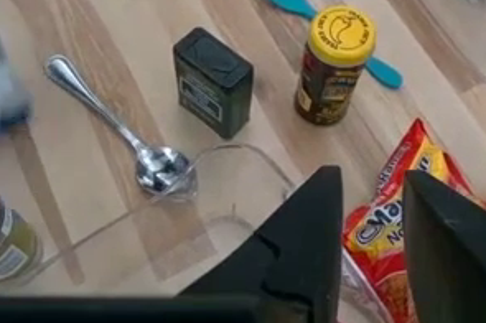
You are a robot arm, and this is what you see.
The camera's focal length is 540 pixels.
After a vertical flip (top swapped with bottom), which half of the image would the yellow-lidded jar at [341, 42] be in, right or left?
A. right
B. left
A
If the camera wanted to lean toward the yellow-lidded jar, which way would it lean, right or left?
A. right
B. left
A
